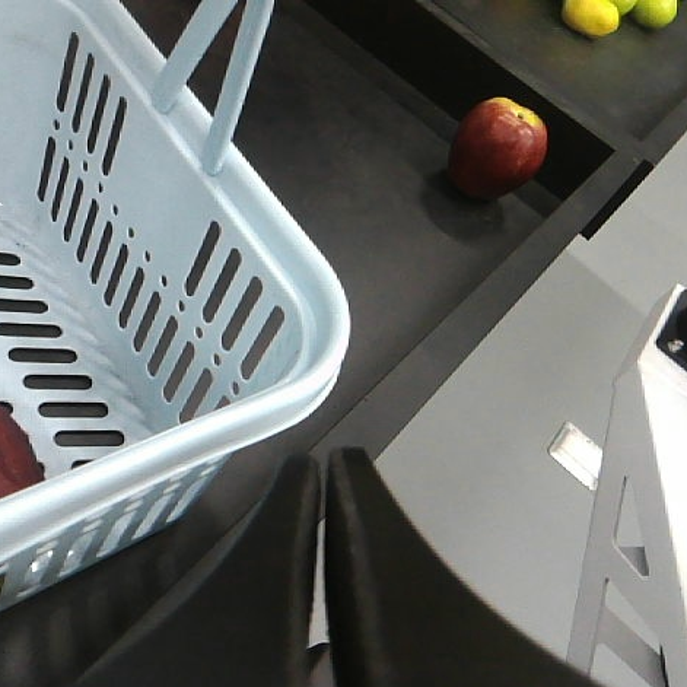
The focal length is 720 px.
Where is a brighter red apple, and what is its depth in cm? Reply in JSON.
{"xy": [502, 137], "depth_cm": 59.5}
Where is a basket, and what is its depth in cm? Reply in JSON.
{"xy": [89, 266], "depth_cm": 39.3}
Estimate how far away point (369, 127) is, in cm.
67.6
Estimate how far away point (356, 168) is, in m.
0.625
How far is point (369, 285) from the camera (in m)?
0.531
